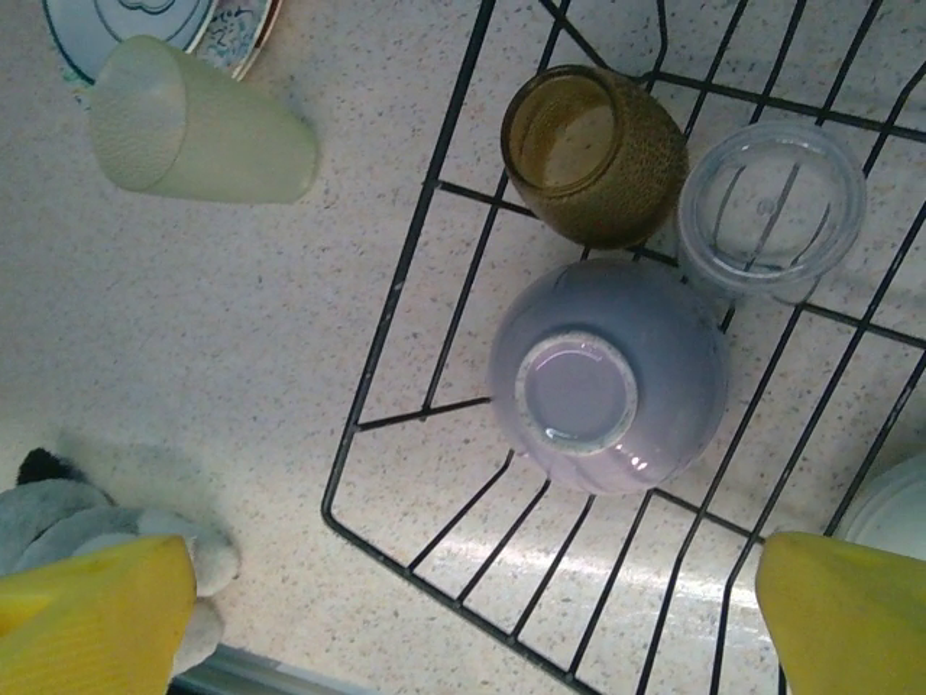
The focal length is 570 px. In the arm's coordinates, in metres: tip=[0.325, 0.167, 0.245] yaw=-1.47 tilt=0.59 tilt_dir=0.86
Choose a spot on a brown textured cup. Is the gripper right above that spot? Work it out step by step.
Brown textured cup: at (593, 151)
Going straight down, the gripper lands at: (624, 426)
Offset right in the image ≈ -0.009 m
Offset up in the image ≈ 0.102 m
Image right, in the arm's axes = (cos(yaw), sin(yaw)) = (cos(-1.47), sin(-1.47)) = (0.101, -0.995)
Image up, in the arm's axes = (-sin(yaw), cos(yaw)) = (0.995, 0.101)
Move = offset right * image right + offset up * image up = -0.009 * (0.101, -0.995) + 0.102 * (0.995, 0.101) = (0.101, 0.019) m
New position = tip + move = (0.325, 0.167) + (0.101, 0.019) = (0.426, 0.186) m
Length of the move = sqrt(0.101^2 + 0.019^2) = 0.103 m
Lined up (within 0.02 m)? 0.103 >= 0.02, so no
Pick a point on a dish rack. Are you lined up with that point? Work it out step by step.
Dish rack: at (860, 325)
Going straight down, the gripper lands at: (624, 426)
Offset right in the image ≈ 0.089 m
Offset up in the image ≈ 0.039 m
Image right, in the arm's axes = (cos(yaw), sin(yaw)) = (cos(-1.47), sin(-1.47)) = (0.101, -0.995)
Image up, in the arm's axes = (-sin(yaw), cos(yaw)) = (0.995, 0.101)
Move = offset right * image right + offset up * image up = 0.089 * (0.101, -0.995) + 0.039 * (0.995, 0.101) = (0.048, -0.085) m
New position = tip + move = (0.325, 0.167) + (0.048, -0.085) = (0.373, 0.082) m
Length of the move = sqrt(0.048^2 + (-0.085)^2) = 0.098 m
Lined up (within 0.02 m)? 0.098 >= 0.02, so no
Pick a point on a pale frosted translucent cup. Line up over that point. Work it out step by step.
Pale frosted translucent cup: at (178, 131)
Going straight down, the gripper lands at: (624, 426)
Offset right in the image ≈ -0.213 m
Offset up in the image ≈ 0.139 m
Image right, in the arm's axes = (cos(yaw), sin(yaw)) = (cos(-1.47), sin(-1.47)) = (0.101, -0.995)
Image up, in the arm's axes = (-sin(yaw), cos(yaw)) = (0.995, 0.101)
Move = offset right * image right + offset up * image up = -0.213 * (0.101, -0.995) + 0.139 * (0.995, 0.101) = (0.117, 0.226) m
New position = tip + move = (0.325, 0.167) + (0.117, 0.226) = (0.442, 0.393) m
Length of the move = sqrt(0.117^2 + 0.226^2) = 0.254 m
Lined up before the move (within 0.02 m)? 0.254 >= 0.02, so no
